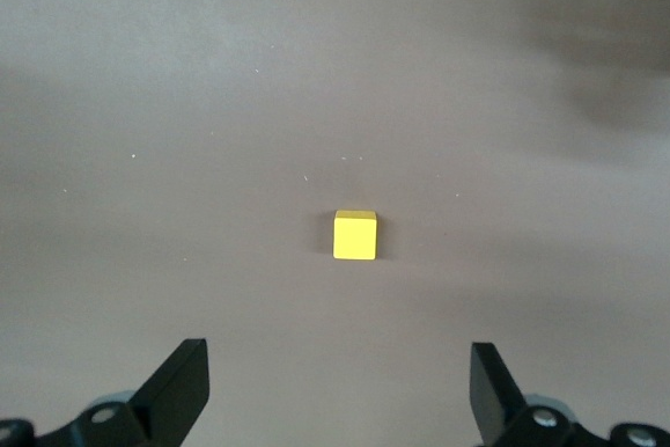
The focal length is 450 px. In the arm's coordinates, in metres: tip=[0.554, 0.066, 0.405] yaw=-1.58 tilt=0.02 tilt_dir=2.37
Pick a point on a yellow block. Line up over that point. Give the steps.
Yellow block: at (355, 226)
Going straight down, the gripper lands at: (366, 194)
Gap right in the image: about -0.012 m
Gap up in the image: about -0.030 m
Image right, in the arm's axes = (cos(yaw), sin(yaw)) = (cos(-1.58), sin(-1.58)) = (-0.009, -1.000)
Image up, in the arm's axes = (-sin(yaw), cos(yaw)) = (1.000, -0.009)
Move = gap right * image right + gap up * image up = -0.012 * (-0.009, -1.000) + (-0.030) * (1.000, -0.009) = (-0.030, 0.012) m
Target = tip + move = (0.554, 0.066) + (-0.030, 0.012) = (0.524, 0.078) m
Length of the move = sqrt((-0.030)^2 + 0.012^2) = 0.032 m
Lined up already (within 0.02 m)? 0.032 >= 0.02, so no
